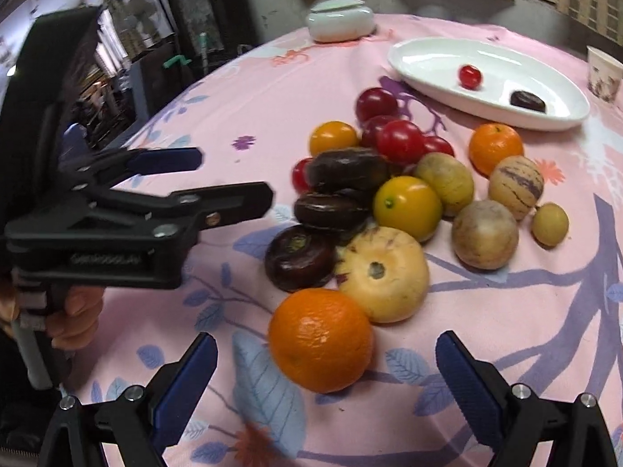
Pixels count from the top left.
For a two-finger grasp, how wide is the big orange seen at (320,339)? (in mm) 45
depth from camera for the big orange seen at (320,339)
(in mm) 100
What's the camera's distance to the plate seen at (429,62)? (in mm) 282
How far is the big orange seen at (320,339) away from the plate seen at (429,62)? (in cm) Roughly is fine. 37
